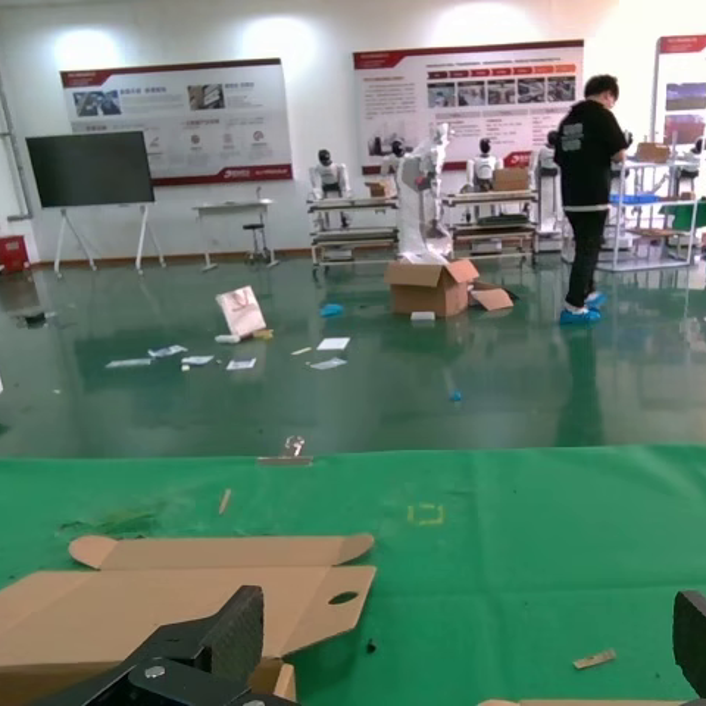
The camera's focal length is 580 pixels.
> How far does the brown cardboard at pixel (422, 287) extend at its longest in meters? Answer in JSON.
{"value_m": 0.58}
> Please report the distance between the lens and the brown cardboard at pixel (422, 287). [meters] Answer in JSON.
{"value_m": 4.39}
> How much is the width of the brown cardboard at pixel (422, 287) in meters? Answer in JSON.
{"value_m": 0.35}
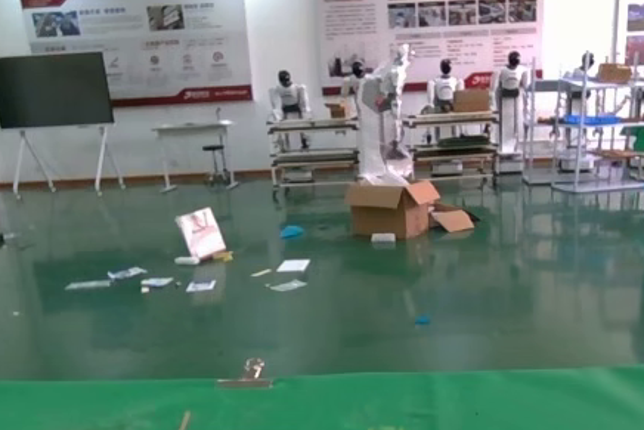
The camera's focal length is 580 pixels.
> Please report the distance between the lens and the brown cardboard at pixel (383, 209). [meters] Answer in JSON.
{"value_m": 4.39}
